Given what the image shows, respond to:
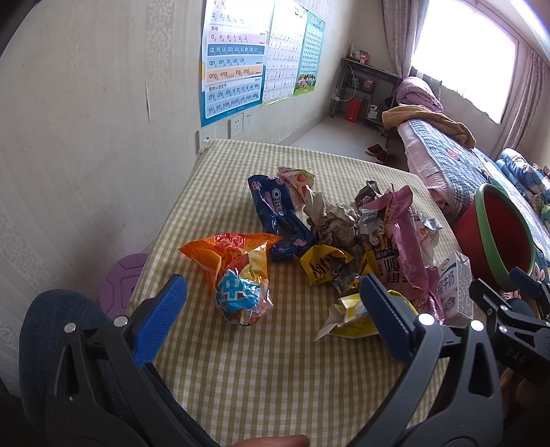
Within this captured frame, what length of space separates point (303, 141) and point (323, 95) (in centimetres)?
62.1

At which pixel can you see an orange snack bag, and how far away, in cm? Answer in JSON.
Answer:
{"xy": [237, 272], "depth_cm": 17.1}

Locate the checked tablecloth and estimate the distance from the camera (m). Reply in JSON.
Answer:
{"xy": [275, 371], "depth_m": 0.162}

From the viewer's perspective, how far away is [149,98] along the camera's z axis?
1.347 feet

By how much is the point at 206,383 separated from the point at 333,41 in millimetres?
2141

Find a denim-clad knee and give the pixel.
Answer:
(58, 323)

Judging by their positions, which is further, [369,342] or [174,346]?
[369,342]

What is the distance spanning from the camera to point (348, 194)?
0.373 metres

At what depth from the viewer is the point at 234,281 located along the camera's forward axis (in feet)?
0.534

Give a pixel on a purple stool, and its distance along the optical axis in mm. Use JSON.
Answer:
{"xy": [120, 286], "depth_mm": 393}

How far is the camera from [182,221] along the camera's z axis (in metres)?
0.278

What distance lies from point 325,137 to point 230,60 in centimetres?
126.4

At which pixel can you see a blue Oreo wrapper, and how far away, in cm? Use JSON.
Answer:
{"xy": [279, 213], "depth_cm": 29.1}

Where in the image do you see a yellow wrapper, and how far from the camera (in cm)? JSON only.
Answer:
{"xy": [324, 262], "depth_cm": 23.7}

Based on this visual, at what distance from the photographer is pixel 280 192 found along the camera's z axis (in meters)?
0.293

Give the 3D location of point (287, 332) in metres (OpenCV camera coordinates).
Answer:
(0.014, 0.119, 0.193)

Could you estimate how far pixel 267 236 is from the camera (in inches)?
9.66

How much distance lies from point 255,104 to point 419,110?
1.147 meters

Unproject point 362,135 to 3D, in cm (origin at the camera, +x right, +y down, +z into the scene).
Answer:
(89.1, -80.1, 189.4)

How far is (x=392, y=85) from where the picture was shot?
6.185 ft

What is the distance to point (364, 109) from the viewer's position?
212.9 centimetres

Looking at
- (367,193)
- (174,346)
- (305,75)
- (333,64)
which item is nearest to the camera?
(174,346)
